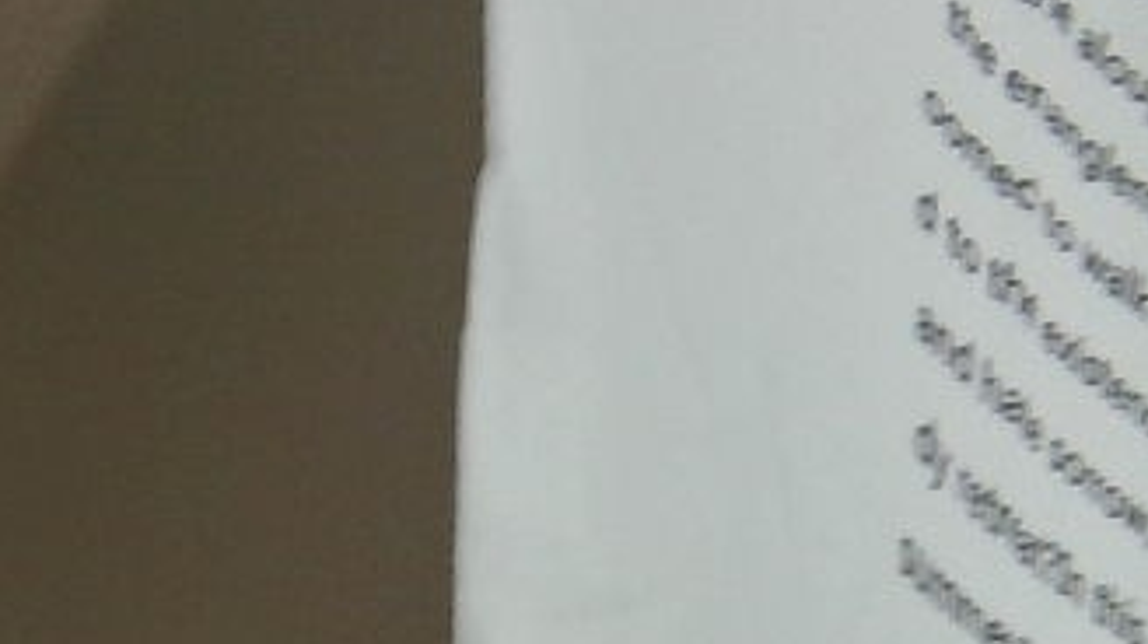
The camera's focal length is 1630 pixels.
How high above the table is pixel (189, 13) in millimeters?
around 0 mm
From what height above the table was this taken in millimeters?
around 300 mm
